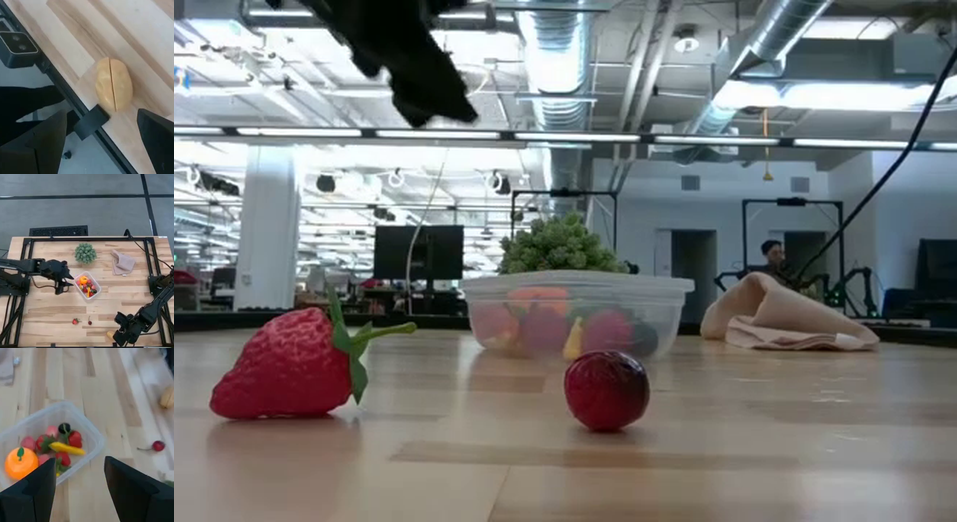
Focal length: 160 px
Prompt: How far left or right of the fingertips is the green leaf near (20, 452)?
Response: Maybe 0.080 metres to the left.

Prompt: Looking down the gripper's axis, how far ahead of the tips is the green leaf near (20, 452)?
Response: About 0.124 metres along the axis.

